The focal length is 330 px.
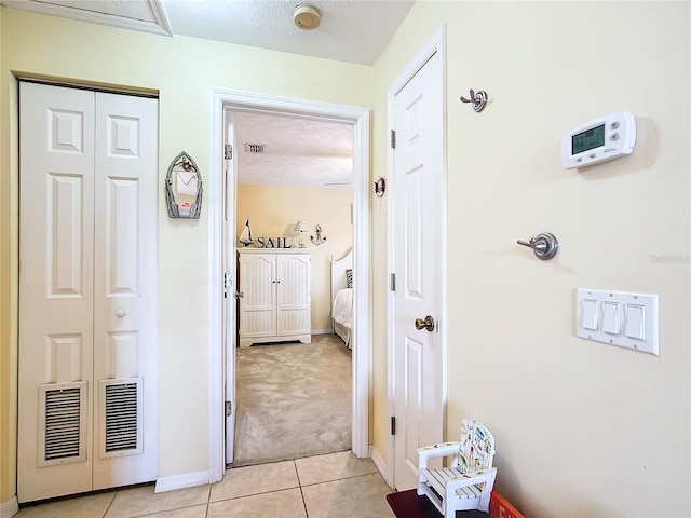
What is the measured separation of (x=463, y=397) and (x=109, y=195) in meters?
1.93

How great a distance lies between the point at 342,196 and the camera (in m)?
5.55

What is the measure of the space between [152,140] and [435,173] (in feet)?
4.91

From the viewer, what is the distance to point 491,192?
40.9 inches

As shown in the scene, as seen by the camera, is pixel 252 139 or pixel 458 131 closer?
pixel 458 131

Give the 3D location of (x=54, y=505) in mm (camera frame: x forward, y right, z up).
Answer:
(1636, -1446, -1226)

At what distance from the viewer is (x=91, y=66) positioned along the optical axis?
1647mm

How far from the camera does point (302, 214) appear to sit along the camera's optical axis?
17.6 ft

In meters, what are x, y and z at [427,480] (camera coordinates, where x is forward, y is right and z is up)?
(0.99, 0.25, -0.67)

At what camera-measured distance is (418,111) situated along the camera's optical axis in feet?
5.02

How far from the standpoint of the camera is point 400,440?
66.5 inches

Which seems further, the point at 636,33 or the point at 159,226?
the point at 159,226

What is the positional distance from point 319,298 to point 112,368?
12.2ft

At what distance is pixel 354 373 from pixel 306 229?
3.37 m

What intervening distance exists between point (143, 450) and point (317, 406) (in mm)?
1313

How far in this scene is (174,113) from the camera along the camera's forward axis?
5.76 feet

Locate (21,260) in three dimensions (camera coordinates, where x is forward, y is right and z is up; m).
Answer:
(1.62, -1.59, -0.01)

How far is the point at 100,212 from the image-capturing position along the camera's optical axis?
1.71m

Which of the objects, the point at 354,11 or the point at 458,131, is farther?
the point at 354,11

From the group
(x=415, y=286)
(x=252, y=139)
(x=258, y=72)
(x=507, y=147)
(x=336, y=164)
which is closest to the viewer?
(x=507, y=147)

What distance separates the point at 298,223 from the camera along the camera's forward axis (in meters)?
5.11

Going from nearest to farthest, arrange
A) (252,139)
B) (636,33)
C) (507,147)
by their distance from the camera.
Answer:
(636,33), (507,147), (252,139)

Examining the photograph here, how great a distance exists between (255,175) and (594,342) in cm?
452
